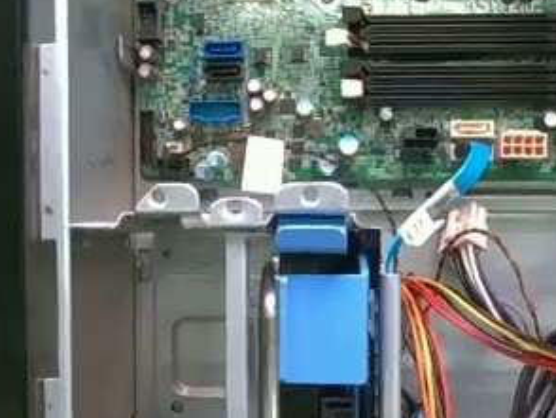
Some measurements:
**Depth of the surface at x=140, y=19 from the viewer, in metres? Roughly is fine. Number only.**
0.32

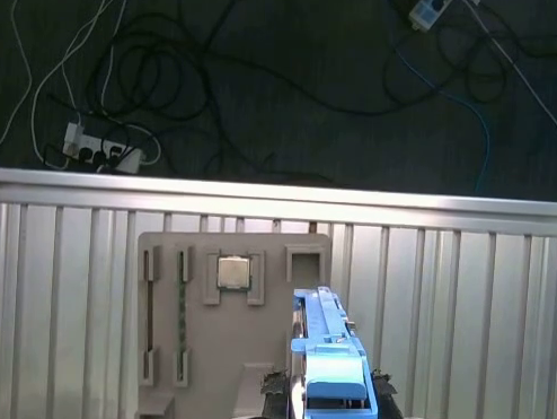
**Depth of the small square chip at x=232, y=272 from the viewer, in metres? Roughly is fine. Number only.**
0.47

